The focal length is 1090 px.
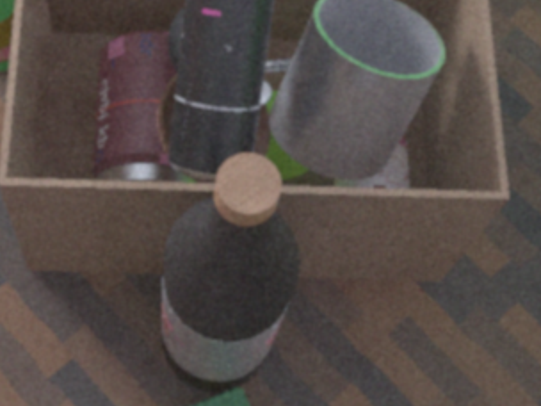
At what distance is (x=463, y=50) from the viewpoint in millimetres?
743

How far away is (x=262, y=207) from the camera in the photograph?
49.9 centimetres

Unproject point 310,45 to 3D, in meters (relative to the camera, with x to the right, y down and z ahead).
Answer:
(0.025, -0.097, 0.675)

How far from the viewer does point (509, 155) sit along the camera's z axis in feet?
2.810

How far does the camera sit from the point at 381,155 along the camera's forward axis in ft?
2.339

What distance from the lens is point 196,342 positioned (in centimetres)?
64.9

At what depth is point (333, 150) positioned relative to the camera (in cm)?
69.8

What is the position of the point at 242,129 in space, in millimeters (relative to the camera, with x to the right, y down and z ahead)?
(-17, -44, 658)

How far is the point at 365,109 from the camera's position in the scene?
673 millimetres

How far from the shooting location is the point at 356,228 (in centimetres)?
70.5

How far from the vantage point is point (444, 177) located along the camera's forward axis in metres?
0.790

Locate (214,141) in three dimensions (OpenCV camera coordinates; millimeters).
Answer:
(-33, -37, 653)
